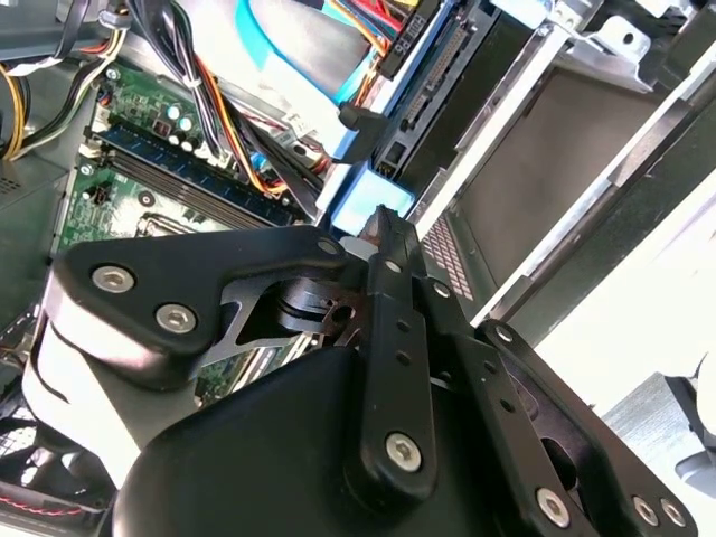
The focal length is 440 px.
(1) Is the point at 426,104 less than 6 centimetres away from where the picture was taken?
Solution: No
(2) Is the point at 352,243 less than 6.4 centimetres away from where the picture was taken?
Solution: No
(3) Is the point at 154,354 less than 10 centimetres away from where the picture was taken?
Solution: Yes
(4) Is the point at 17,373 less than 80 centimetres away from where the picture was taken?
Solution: Yes
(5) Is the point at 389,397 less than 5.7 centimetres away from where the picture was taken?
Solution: No
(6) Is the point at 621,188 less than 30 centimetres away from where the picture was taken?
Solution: Yes
